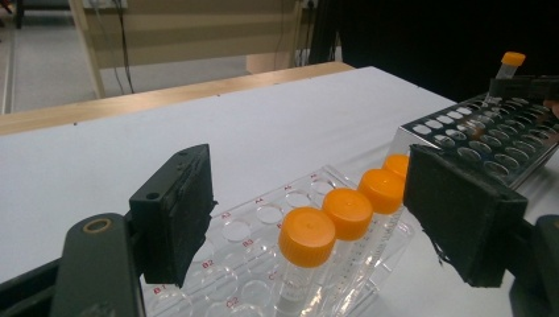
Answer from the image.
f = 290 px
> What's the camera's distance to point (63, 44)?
263.0 cm
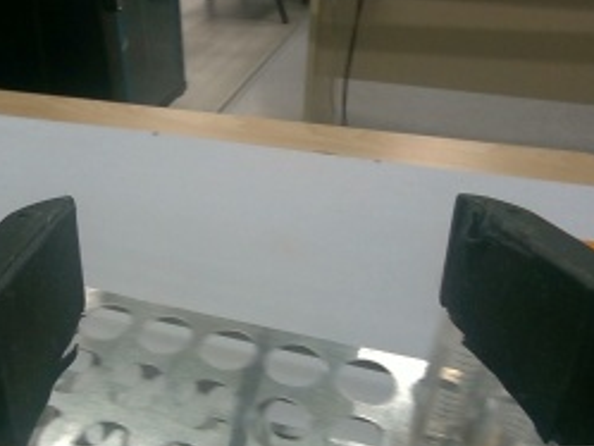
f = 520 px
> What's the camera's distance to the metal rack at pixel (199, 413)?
15.4 cm
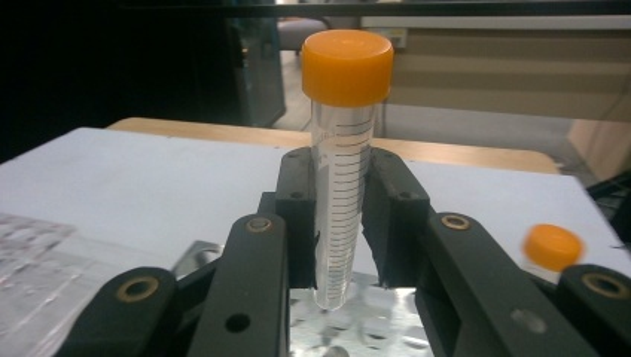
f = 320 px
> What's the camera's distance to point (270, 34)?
189.4 cm
